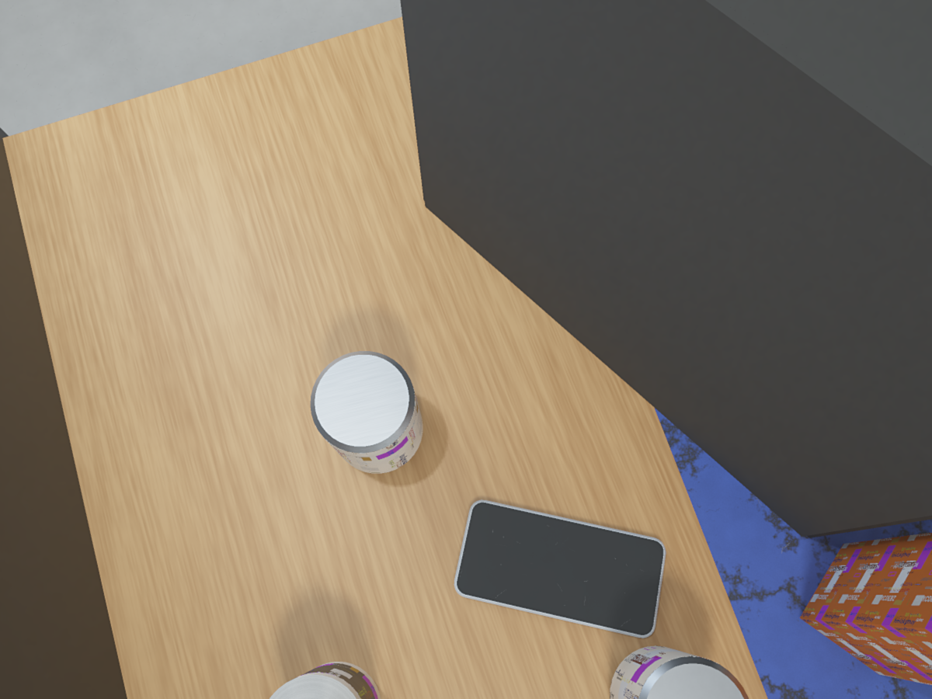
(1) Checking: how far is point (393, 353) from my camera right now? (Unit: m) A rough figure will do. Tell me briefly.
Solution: Somewhere near 0.69 m.
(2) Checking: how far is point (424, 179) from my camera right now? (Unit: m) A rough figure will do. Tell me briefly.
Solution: Somewhere near 0.68 m.
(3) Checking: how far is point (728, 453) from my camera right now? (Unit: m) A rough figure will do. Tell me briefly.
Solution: Somewhere near 0.63 m.
